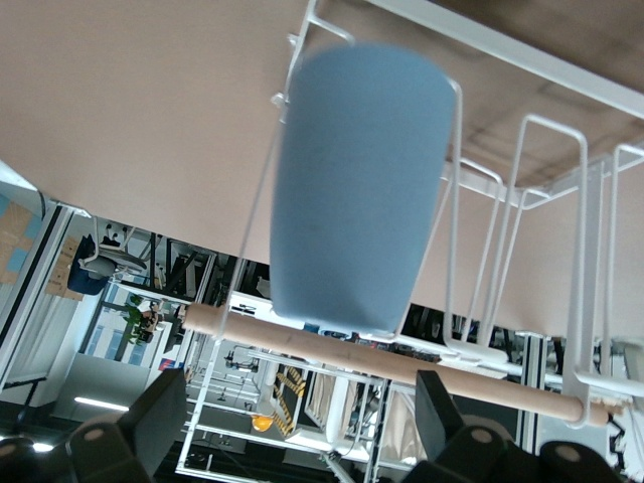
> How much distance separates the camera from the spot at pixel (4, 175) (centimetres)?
72.0
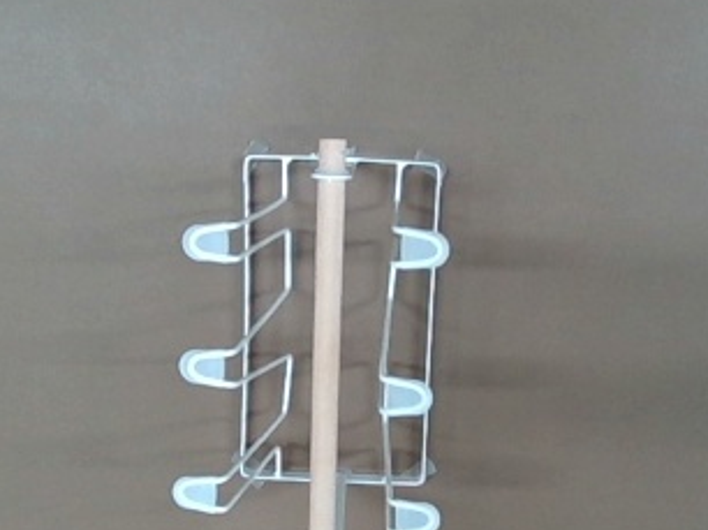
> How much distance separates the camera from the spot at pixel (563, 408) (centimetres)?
63.9
